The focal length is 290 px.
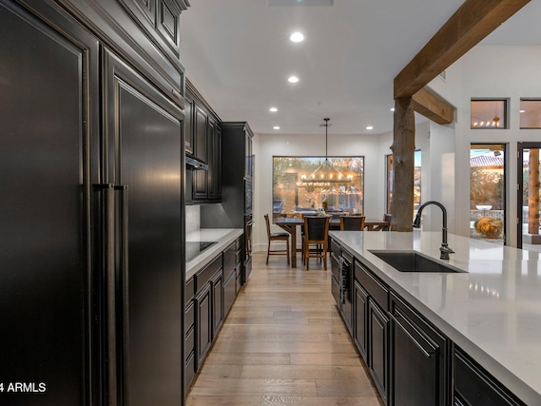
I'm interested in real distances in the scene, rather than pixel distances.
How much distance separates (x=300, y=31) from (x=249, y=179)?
7.77 feet

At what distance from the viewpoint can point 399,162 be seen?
3763 millimetres

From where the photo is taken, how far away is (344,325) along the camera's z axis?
303 centimetres

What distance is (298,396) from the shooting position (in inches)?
78.2

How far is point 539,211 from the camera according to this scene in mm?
4739

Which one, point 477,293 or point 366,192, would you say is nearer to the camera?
point 477,293

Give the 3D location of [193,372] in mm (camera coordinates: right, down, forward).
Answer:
(-540, 1191, 2070)

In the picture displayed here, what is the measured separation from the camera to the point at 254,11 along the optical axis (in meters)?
2.42

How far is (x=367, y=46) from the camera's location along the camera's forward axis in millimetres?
2849

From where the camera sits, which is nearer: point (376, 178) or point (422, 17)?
point (422, 17)

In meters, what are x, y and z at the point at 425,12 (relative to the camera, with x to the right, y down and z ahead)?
(1.27, -1.55, 2.32)

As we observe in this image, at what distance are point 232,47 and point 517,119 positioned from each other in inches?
193

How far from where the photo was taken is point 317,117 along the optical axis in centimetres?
558

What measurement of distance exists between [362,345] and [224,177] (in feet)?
9.41

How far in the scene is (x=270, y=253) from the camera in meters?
6.03

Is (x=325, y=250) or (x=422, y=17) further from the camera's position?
(x=325, y=250)

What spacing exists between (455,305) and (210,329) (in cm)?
196

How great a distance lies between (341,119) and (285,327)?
417 centimetres

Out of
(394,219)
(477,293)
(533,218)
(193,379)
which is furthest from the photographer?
(533,218)

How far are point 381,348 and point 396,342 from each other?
28cm

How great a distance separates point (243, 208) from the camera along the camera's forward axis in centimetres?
424

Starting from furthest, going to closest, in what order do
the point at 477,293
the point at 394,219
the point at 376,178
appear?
the point at 376,178 → the point at 394,219 → the point at 477,293

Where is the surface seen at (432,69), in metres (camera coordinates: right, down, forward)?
(1.59, -1.31, 2.80)
